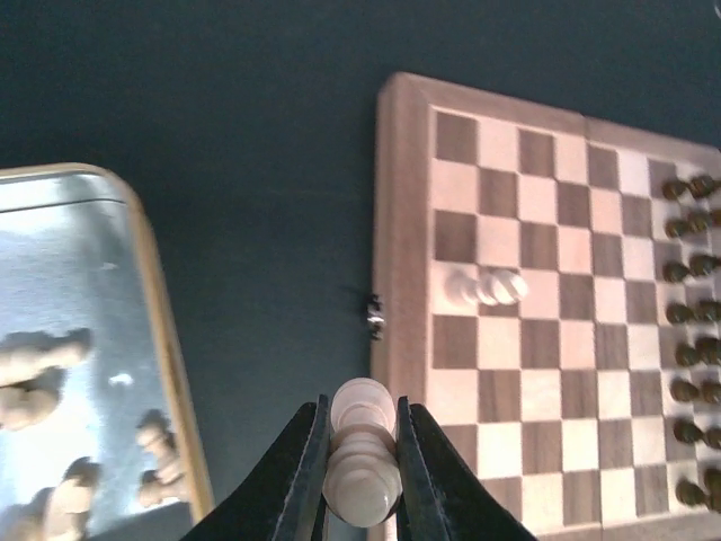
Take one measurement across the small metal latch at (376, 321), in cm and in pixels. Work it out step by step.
Actual size ~ 2.5 cm
Edge pixels: (371, 297), (380, 339)
Apparent size = sqrt((380 - 371)**2 + (339 - 297)**2) = 43 px
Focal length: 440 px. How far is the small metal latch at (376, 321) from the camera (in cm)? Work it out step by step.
Depth = focal length * actual size / apparent size = 440 * 2.5 / 43 = 25.6 cm
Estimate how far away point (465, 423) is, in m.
0.25
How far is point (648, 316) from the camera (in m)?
0.30
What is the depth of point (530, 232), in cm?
27.7
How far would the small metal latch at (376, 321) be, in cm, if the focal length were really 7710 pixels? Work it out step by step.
Depth = focal length * actual size / apparent size = 7710 * 2.5 / 43 = 448.3 cm
